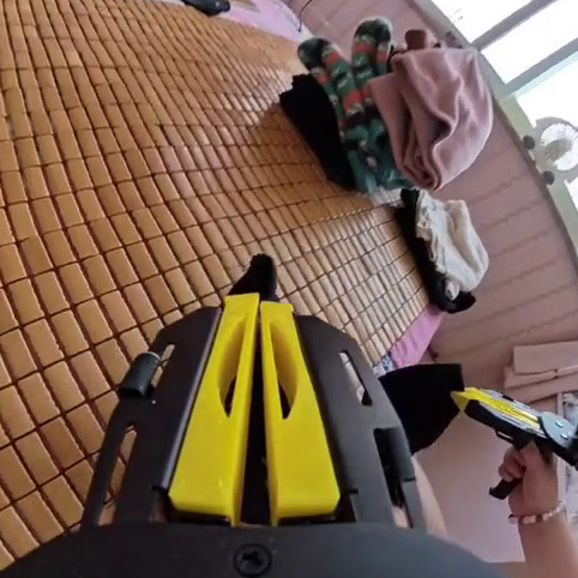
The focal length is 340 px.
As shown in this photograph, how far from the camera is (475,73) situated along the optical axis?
0.587 m

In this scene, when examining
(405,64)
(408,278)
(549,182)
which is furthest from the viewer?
(549,182)

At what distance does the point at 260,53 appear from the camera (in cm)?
70.3

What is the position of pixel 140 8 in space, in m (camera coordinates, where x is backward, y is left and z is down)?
(-0.483, 0.278, -0.552)

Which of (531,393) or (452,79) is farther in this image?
(531,393)

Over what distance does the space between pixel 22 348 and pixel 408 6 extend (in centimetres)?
189.3

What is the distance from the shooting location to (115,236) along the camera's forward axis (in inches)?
12.34

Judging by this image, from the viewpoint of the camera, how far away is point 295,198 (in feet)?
1.779

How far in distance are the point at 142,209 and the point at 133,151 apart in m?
0.085

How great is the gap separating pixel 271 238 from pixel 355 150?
282mm

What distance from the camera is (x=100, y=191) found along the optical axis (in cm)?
31.8

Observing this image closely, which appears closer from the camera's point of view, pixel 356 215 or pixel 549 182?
pixel 356 215

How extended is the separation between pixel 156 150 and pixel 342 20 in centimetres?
159.0

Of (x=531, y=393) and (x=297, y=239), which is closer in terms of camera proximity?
(x=297, y=239)

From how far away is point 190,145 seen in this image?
43.2cm

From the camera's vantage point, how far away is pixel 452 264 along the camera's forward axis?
77.3cm

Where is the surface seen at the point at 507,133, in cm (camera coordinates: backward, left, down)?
(-122.3, -97.2, -68.0)

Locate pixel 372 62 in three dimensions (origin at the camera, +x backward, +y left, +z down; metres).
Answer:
(-0.546, -0.163, -0.425)

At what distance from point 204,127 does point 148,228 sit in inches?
8.59

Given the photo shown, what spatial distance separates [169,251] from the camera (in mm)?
349

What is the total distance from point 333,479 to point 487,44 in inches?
76.62

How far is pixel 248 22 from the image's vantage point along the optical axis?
0.744 meters

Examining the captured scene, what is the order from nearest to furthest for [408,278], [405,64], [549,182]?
[405,64]
[408,278]
[549,182]
